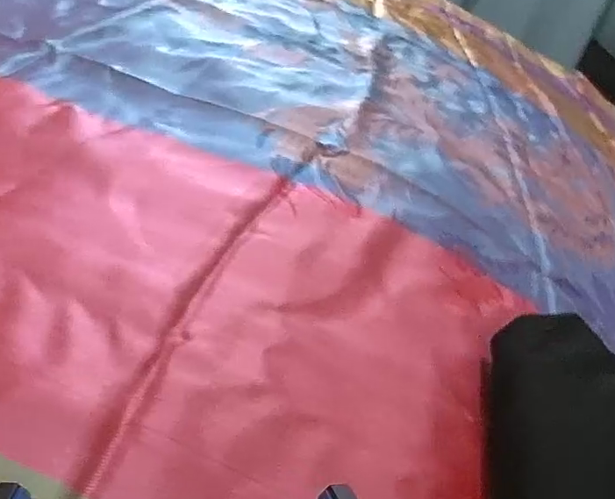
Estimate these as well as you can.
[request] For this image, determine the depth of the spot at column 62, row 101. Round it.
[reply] 33 cm.
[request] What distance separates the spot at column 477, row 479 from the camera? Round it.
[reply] 23 cm.
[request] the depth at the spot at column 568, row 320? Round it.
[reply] 31 cm.
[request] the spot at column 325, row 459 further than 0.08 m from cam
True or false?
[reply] True.
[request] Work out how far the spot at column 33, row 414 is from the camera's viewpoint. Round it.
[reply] 16 cm.
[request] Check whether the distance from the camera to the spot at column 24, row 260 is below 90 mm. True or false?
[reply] False.
